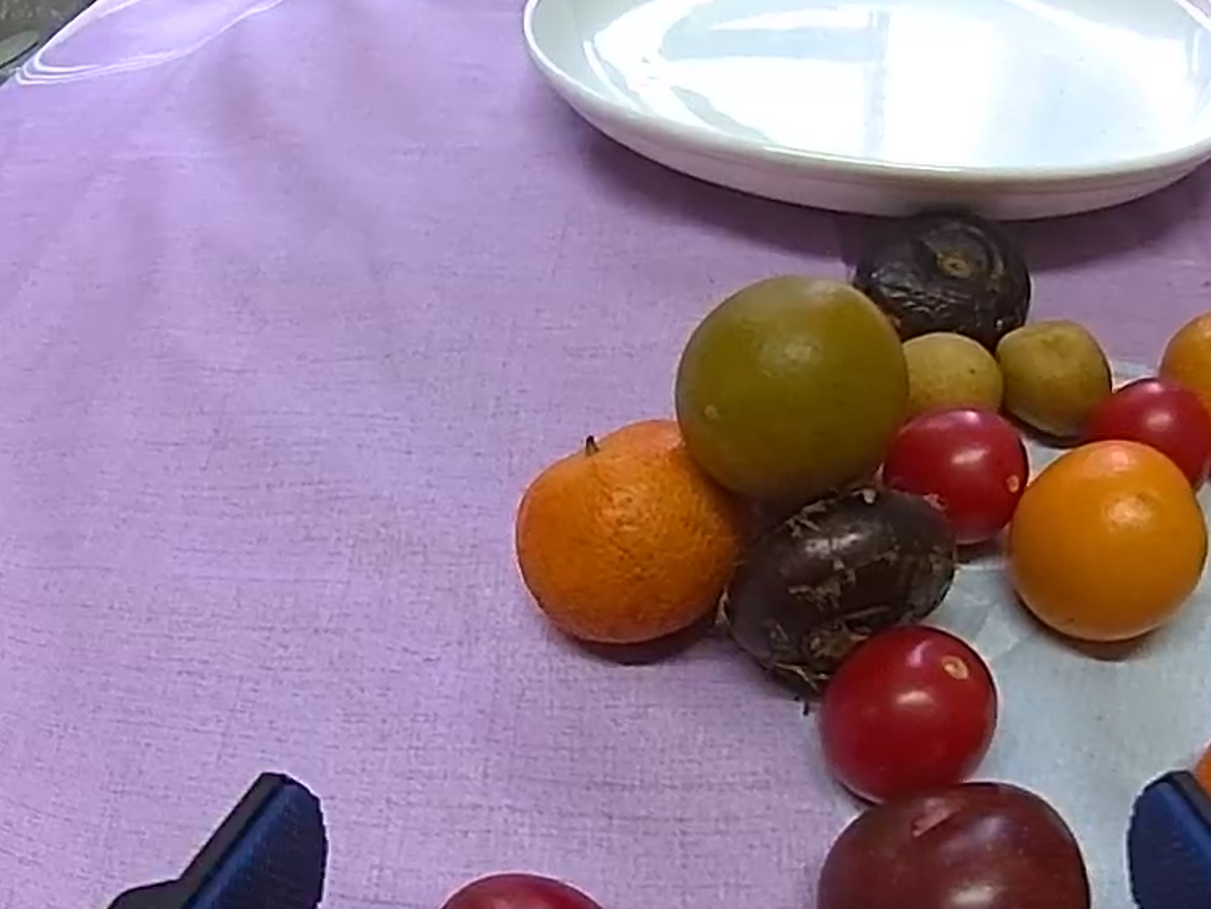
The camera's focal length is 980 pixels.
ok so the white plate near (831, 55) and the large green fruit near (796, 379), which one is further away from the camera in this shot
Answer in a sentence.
In terms of distance to the camera, between the white plate near (831, 55) and the large green fruit near (796, 379) the larger belongs to the white plate.
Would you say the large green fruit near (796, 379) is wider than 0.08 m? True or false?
false
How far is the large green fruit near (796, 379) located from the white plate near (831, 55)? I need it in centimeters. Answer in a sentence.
Taking depth into account, the large green fruit near (796, 379) and the white plate near (831, 55) are 23.4 cm apart.
